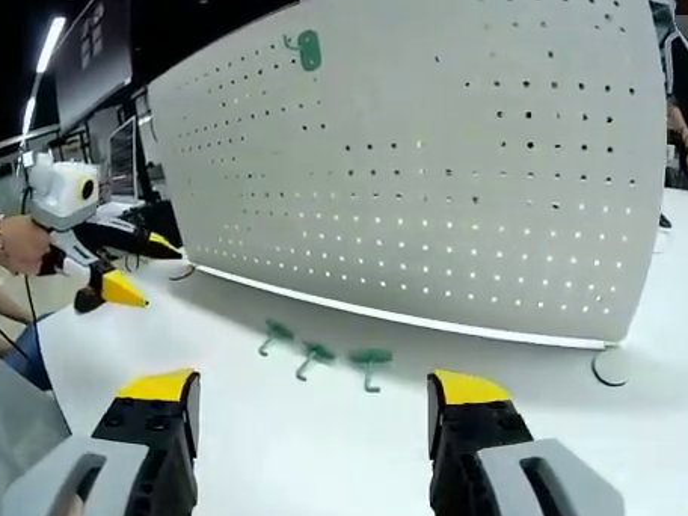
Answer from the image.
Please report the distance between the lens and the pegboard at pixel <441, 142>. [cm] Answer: Roughly 26.7 cm
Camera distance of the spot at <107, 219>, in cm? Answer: Roughly 30.8 cm
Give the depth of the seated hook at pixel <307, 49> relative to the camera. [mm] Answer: Roughly 281 mm
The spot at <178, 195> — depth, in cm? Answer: Roughly 51.5 cm
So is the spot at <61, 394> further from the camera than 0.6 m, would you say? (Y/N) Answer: N
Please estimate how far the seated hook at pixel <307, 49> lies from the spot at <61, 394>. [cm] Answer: Roughly 51.6 cm
